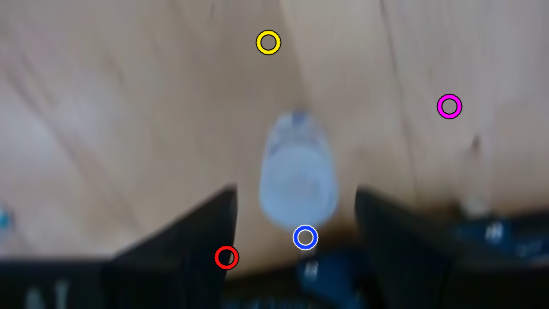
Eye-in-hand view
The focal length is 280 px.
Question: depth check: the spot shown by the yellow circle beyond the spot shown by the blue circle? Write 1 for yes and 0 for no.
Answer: 0

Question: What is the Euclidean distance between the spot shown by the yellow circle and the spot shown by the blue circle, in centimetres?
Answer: Best guess: 13.3 centimetres.

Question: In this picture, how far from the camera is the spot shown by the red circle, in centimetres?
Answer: Somewhere near 8.7 centimetres.

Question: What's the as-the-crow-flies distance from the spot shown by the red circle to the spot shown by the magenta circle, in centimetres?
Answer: Best guess: 14.2 centimetres.

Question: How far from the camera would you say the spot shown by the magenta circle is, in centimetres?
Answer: 15.1 centimetres, roughly.

